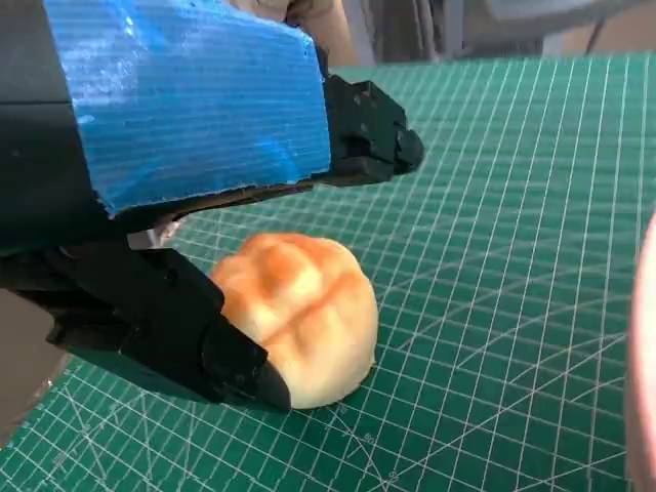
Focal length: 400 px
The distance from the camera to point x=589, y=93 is 23.8 centimetres.
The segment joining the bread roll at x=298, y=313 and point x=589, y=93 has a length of 22.4 centimetres.
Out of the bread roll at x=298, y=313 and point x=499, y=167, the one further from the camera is point x=499, y=167.
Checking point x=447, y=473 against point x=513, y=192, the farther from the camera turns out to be point x=513, y=192.
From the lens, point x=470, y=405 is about 15.0 centimetres away.
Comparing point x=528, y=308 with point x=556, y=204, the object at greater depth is point x=556, y=204.
